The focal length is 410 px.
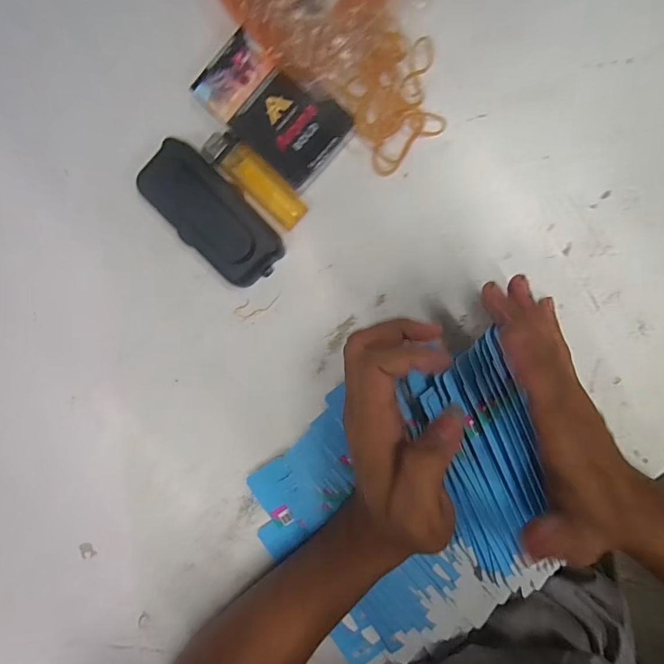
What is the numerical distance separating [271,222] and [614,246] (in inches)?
9.56

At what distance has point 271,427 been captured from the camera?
0.31m

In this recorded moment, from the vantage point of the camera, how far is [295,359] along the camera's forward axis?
30.9cm

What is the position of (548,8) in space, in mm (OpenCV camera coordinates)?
(147, -220, 281)

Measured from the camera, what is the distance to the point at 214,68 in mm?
271

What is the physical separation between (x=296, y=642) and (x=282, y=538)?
0.07 metres

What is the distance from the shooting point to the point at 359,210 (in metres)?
0.30

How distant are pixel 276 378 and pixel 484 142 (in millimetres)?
225

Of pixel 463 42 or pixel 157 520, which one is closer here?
pixel 463 42

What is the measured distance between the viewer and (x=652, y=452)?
0.993 ft

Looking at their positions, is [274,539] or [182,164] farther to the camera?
[274,539]

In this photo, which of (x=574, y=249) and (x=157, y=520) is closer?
(x=574, y=249)

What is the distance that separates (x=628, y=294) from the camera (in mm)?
293

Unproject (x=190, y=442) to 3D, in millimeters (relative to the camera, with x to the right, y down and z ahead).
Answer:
(-111, 87, 319)

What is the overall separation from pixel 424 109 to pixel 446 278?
4.61 inches

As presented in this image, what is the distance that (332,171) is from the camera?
292mm

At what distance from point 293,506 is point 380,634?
0.12 meters

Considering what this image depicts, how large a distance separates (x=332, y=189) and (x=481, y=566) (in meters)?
0.28

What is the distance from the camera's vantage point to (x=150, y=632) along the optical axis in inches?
13.37

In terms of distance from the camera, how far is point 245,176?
0.29 m

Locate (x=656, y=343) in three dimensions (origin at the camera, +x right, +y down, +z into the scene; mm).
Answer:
(233, 8, 294)
